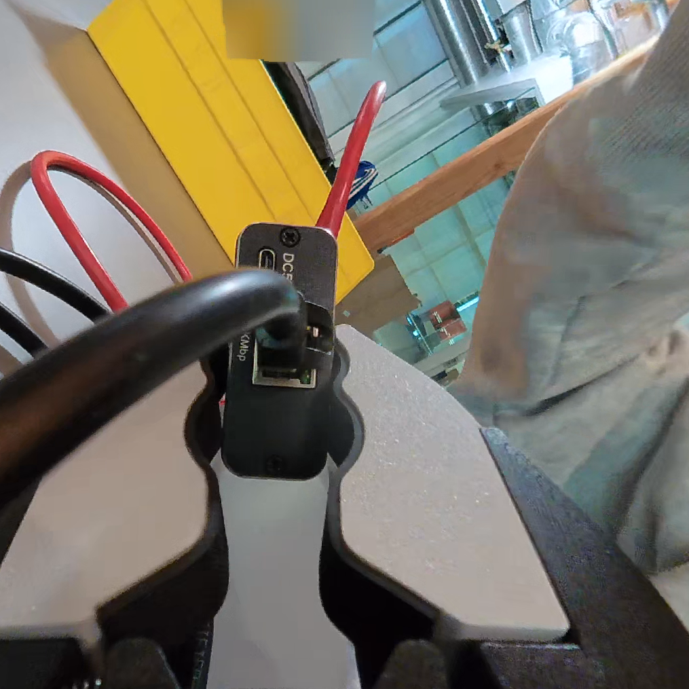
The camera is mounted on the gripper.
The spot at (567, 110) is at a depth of 25 centimetres.
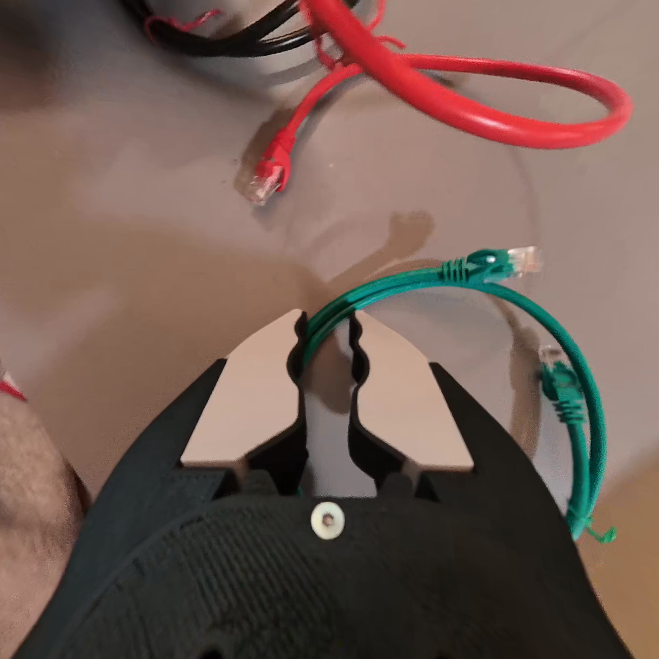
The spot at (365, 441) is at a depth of 7 centimetres.
